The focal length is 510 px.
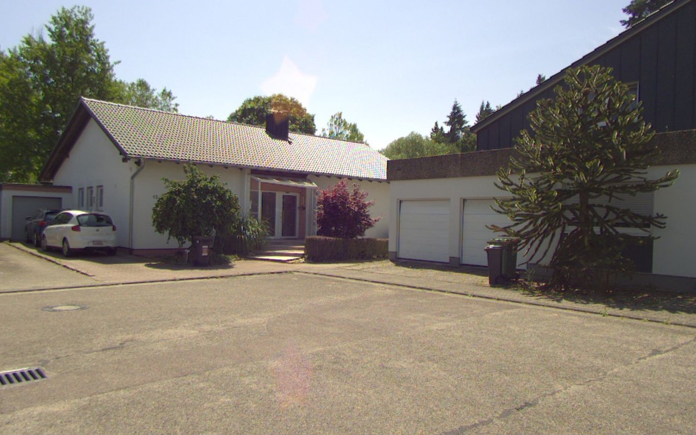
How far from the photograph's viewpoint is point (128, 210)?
60.2 ft

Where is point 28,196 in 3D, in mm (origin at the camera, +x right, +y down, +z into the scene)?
(-15852, -983, 23996)

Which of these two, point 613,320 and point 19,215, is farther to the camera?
point 19,215

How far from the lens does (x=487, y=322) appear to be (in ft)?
27.1

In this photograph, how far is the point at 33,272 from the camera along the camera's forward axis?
513 inches

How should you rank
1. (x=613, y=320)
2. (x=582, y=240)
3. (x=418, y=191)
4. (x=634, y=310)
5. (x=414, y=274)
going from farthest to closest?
(x=418, y=191), (x=414, y=274), (x=582, y=240), (x=634, y=310), (x=613, y=320)

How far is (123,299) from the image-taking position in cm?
937

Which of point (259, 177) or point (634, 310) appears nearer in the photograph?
point (634, 310)

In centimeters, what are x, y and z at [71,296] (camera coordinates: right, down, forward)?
(-547, 150, 963)

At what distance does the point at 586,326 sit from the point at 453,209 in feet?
30.0

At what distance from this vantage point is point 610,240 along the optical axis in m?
11.9

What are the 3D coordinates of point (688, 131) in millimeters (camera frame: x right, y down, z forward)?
(7727, -1890, 12211)

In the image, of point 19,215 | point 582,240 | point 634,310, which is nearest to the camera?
point 634,310

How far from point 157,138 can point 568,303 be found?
16.4m

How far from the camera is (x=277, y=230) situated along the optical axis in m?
23.1

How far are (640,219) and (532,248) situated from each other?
8.12ft

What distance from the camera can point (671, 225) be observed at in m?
12.6

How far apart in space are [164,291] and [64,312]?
2727mm

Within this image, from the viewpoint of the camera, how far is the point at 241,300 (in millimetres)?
9774

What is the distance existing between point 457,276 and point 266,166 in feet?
34.3

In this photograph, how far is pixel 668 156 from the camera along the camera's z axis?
12.6 meters

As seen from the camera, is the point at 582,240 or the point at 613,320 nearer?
the point at 613,320

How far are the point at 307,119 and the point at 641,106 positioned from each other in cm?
6499
